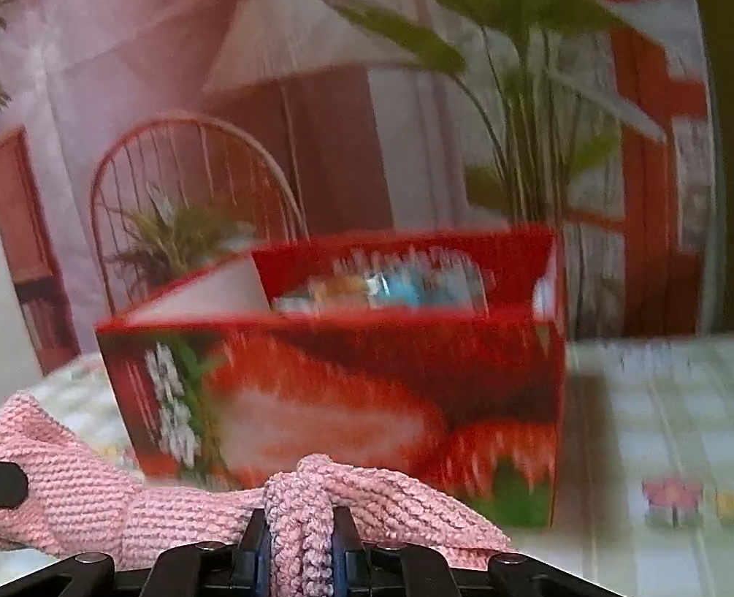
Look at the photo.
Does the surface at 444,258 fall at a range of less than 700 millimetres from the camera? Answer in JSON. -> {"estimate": true}
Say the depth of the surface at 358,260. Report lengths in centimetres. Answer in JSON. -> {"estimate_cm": 55.3}
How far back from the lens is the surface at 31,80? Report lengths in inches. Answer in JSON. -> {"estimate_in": 33.7}
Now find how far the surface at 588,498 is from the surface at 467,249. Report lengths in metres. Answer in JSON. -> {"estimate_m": 0.260}
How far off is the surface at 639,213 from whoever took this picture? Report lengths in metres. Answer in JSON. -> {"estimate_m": 0.600}
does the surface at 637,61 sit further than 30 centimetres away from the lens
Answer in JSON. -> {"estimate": true}
